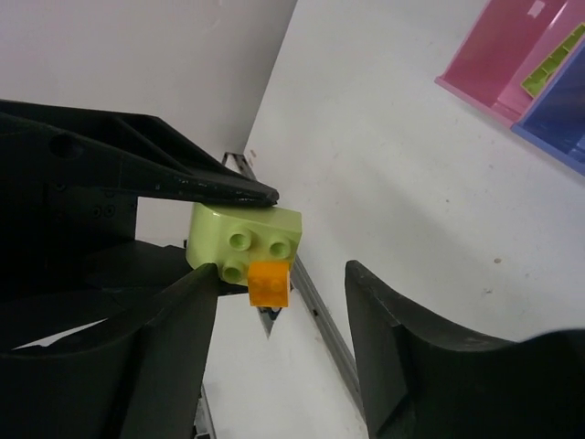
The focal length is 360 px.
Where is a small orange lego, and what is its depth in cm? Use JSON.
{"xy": [269, 279], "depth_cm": 14.4}
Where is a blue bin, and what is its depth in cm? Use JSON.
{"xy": [553, 123], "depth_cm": 22.4}
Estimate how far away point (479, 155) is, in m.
0.309
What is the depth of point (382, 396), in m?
0.088
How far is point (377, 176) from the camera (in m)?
0.415
